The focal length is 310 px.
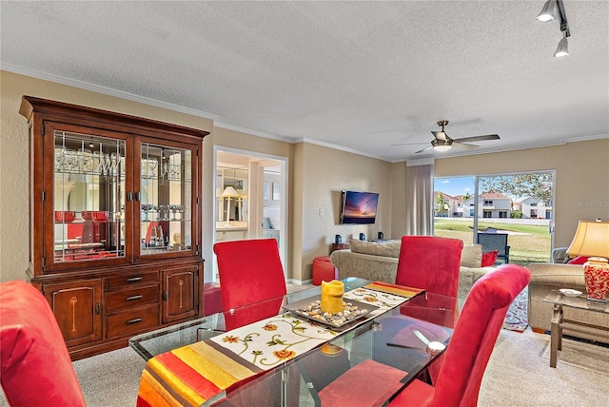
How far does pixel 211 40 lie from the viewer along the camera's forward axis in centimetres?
222

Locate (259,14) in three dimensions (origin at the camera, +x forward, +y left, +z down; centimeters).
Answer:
(192, 28, -117)

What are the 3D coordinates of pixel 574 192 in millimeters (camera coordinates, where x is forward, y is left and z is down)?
(5191, -4536, -184)

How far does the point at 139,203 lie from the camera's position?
296cm

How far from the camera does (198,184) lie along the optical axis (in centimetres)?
334

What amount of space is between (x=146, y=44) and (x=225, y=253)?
1.66 metres

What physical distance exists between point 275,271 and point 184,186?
1588 mm

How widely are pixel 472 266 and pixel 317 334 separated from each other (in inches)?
101

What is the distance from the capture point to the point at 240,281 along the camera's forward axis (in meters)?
2.16

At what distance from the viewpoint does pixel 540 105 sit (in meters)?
3.50

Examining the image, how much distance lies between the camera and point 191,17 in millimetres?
1956

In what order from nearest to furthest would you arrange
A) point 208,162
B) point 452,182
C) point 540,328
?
point 540,328 → point 208,162 → point 452,182

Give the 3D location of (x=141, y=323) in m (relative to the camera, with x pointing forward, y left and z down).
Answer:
(2.88, 1.52, 1.12)

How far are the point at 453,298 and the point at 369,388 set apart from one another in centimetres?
124

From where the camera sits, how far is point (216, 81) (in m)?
2.95

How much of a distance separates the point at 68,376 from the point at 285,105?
3.35m

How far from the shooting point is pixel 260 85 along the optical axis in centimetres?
304

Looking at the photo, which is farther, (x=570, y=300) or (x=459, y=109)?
(x=459, y=109)

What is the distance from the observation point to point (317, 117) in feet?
13.5

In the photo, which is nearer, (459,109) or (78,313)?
(78,313)

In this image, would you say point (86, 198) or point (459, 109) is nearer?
point (86, 198)

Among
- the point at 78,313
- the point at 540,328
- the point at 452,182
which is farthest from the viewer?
the point at 452,182

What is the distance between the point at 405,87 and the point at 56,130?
3090 mm
